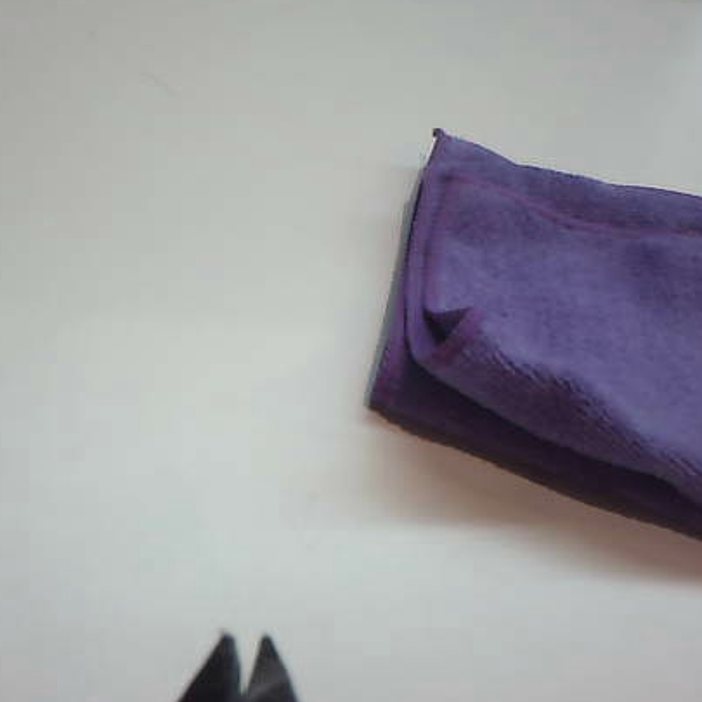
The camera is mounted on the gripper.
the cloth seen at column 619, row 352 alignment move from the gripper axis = 0.109m to the right, then 0.051m down
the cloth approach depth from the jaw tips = 0.172m
